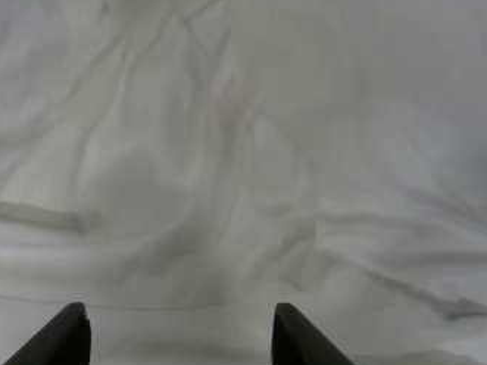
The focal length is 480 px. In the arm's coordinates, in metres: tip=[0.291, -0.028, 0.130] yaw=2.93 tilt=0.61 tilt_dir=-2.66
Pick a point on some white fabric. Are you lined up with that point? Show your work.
White fabric: at (194, 121)
Going straight down, the gripper lands at: (34, 206)
Offset right in the image: about 0.085 m
Offset up in the image: about 0.040 m
Image right, in the arm's axes = (cos(yaw), sin(yaw)) = (cos(2.93), sin(2.93)) = (-0.978, 0.210)
Image up, in the arm's axes = (-sin(yaw), cos(yaw)) = (-0.210, -0.978)
Move = offset right * image right + offset up * image up = 0.085 * (-0.978, 0.210) + 0.040 * (-0.210, -0.978) = (-0.092, -0.021) m
Goal = tip + move = (0.291, -0.028) + (-0.092, -0.021) = (0.199, -0.049) m
Length of the move = sqrt((-0.092)^2 + (-0.021)^2) = 0.094 m
Lined up (within 0.02 m)? 0.094 >= 0.02, so no
